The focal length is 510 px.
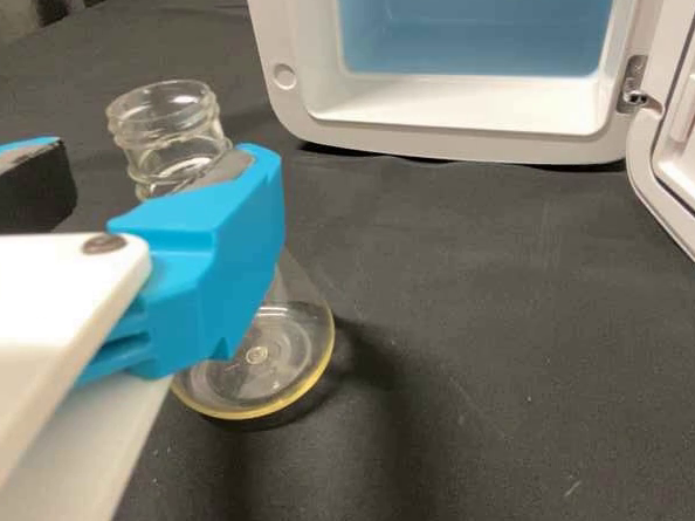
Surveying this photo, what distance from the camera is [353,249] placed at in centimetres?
31.5

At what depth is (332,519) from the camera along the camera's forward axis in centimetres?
19.7

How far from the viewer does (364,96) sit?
1.342 ft

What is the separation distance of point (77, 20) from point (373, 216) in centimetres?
73.6

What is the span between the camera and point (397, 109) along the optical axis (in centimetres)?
38.6

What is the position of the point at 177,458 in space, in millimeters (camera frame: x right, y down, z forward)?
(-74, 87, 225)

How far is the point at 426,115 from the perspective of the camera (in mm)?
375

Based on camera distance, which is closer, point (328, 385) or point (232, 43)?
point (328, 385)

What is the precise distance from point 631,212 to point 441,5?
0.992 feet

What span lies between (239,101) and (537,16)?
11.51 inches

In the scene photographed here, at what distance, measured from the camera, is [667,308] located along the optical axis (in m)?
0.25

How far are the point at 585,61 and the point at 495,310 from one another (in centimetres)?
25.3

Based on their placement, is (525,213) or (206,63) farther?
(206,63)

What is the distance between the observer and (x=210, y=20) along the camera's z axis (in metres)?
0.73

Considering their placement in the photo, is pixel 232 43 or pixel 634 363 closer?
pixel 634 363

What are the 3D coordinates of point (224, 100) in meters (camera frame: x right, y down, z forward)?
(-0.123, -0.160, 0.512)

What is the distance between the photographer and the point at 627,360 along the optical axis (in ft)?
0.77

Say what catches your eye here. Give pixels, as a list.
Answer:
- flask (167, 128)
